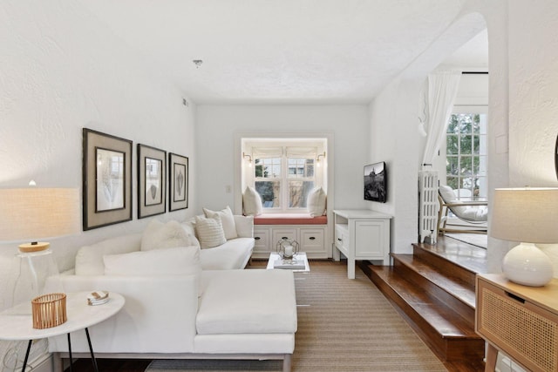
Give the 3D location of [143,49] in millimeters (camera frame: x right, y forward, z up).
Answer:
(-1321, 2941, 1333)

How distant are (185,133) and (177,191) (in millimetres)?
911

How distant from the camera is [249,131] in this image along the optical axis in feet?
16.5

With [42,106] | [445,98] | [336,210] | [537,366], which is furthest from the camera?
[336,210]

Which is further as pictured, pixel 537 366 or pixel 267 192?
pixel 267 192

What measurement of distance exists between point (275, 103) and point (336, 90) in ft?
3.52

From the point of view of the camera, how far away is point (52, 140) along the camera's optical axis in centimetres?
194

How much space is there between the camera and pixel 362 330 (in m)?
2.56

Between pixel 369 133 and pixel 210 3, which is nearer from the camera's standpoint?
pixel 210 3

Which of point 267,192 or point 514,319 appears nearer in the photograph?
point 514,319

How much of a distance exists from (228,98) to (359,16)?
2.59 metres

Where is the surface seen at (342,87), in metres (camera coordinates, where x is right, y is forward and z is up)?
(0.86, 4.13, 1.35)

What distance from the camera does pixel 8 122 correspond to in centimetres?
163

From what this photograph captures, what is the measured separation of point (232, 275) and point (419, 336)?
1588mm

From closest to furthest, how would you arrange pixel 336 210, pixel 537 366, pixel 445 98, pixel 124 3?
pixel 537 366
pixel 124 3
pixel 445 98
pixel 336 210

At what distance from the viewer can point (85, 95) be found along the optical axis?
225 centimetres

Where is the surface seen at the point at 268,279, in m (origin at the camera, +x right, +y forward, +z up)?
(-0.08, 2.33, -0.72)

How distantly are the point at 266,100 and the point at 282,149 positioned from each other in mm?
1254

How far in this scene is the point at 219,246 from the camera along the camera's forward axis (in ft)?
12.6

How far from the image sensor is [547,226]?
1326 mm

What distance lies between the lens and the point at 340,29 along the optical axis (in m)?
2.60

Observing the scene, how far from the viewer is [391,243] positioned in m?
3.96

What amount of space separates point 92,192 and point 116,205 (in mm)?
345
